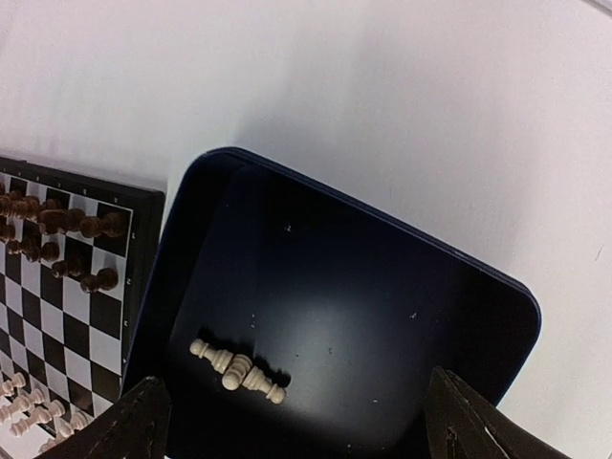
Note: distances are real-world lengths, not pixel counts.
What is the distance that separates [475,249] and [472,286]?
23mm

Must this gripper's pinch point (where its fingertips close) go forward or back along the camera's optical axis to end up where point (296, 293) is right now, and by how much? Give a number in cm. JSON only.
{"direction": "forward", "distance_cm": 10.3}

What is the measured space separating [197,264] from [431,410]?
0.16 metres

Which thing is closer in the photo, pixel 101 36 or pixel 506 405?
pixel 506 405

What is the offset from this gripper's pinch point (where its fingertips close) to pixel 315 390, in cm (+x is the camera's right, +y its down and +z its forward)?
(1.1, 5.4, 10.6)

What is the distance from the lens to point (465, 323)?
0.591ft

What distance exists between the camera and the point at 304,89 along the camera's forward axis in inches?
7.44

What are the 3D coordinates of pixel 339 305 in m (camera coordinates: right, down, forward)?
(0.024, 0.045, 0.193)

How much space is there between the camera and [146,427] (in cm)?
7.5

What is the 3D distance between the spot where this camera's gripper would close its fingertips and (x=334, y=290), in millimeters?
103

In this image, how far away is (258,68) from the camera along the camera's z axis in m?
0.19

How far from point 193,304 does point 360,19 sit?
0.712 ft

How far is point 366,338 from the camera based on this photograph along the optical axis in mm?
192

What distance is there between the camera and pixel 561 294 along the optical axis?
17.0 centimetres

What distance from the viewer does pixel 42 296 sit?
21.7 cm

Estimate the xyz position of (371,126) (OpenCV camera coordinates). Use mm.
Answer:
(43, -61, 185)

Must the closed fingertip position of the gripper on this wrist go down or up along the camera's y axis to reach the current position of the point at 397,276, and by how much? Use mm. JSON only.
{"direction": "up", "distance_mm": 25}

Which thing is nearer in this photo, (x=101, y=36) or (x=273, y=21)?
(x=273, y=21)

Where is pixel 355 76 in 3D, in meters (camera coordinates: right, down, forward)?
(0.034, -0.094, 0.184)

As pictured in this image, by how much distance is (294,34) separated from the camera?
0.19 meters

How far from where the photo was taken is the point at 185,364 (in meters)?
0.21

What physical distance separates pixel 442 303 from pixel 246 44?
20.7 centimetres

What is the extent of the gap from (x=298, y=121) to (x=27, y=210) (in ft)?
0.66

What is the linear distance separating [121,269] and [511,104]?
0.911 ft
